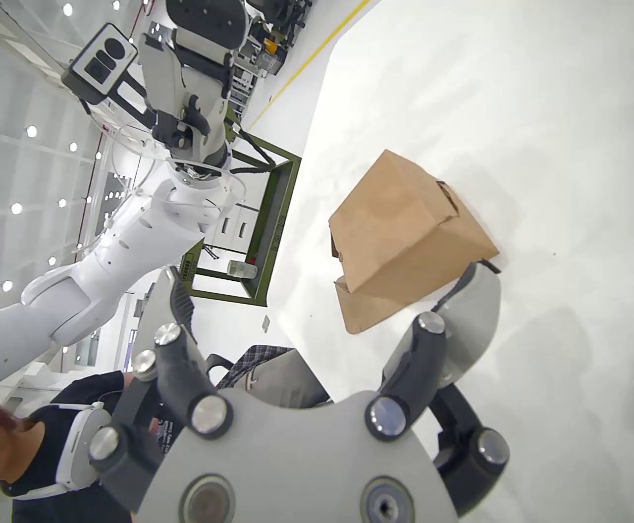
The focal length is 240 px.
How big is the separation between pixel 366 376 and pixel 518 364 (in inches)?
5.83

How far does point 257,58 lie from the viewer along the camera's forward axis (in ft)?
12.481

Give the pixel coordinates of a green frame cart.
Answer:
(277,198)

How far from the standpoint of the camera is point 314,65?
8.602ft

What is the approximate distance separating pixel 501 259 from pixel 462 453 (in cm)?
14.9

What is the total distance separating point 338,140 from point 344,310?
287mm

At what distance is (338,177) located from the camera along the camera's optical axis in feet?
1.251

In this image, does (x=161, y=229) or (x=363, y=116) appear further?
(x=363, y=116)

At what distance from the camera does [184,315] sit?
0.100m

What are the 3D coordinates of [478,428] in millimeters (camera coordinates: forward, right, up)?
(68, 54, -54)

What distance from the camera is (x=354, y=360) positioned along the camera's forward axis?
276 mm

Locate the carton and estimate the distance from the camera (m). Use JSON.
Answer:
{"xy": [405, 223], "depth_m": 0.148}

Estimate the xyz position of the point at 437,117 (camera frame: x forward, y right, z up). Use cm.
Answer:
(23.1, 13.6, 14.2)

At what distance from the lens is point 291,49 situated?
3.635 metres

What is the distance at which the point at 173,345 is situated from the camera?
0.250ft

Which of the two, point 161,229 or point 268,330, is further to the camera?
point 268,330

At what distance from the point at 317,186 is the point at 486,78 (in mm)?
288

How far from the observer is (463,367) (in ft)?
0.239

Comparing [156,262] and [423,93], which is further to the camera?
[156,262]
